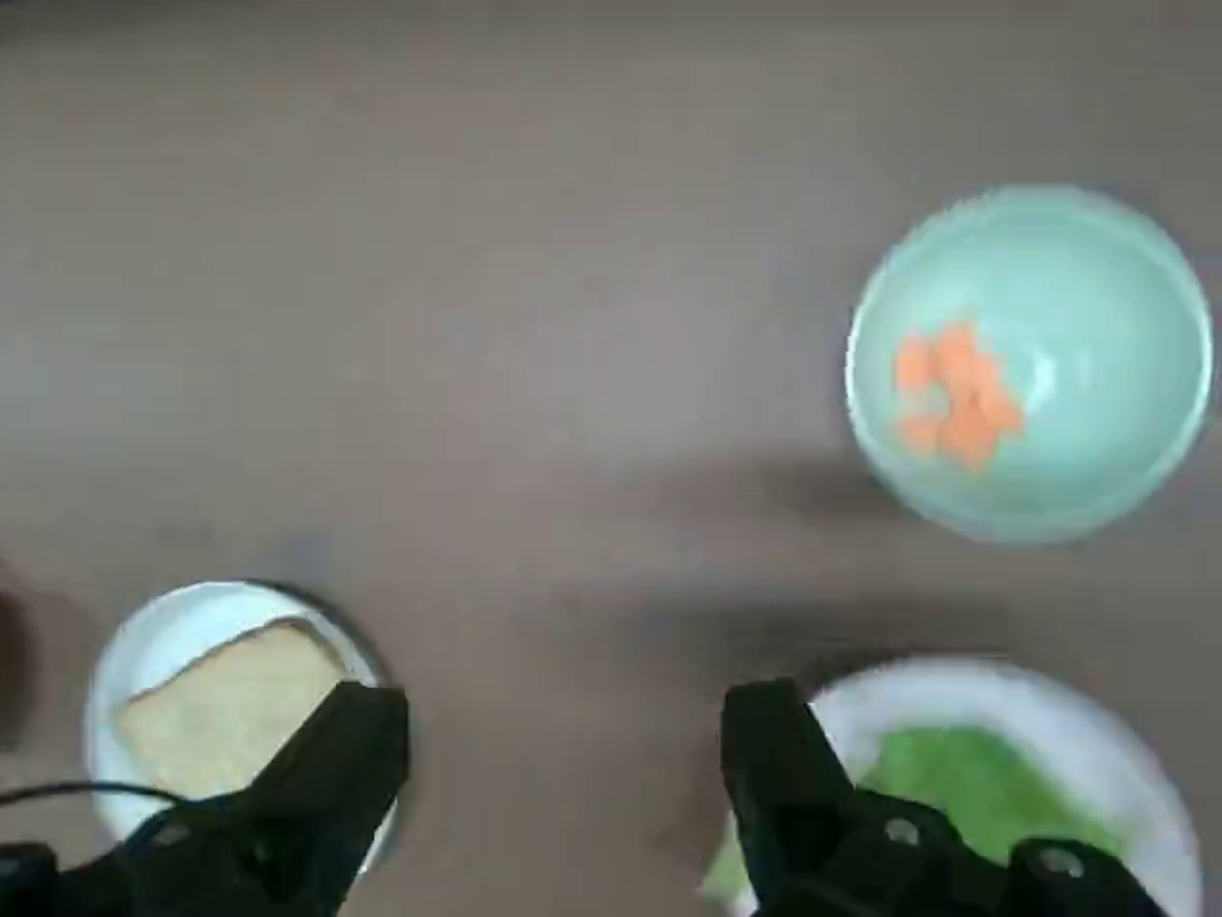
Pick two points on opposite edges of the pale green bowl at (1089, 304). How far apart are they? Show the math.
Actual span ≈ 14.0 cm
Opposite edges: (1029, 188), (1029, 543)
Span in the image = 543 - 188 = 355 px
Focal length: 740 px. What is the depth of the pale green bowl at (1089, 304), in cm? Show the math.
Distance = focal length × actual span / span in the image = 740 × 14.0 / 355 = 29.2 cm
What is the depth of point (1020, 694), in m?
0.312
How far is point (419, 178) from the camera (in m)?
0.369
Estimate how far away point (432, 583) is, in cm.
38.1
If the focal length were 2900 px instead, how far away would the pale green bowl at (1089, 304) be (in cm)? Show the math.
Distance = focal length × actual span / span in the image = 2900 × 14.0 / 355 = 114.4 cm
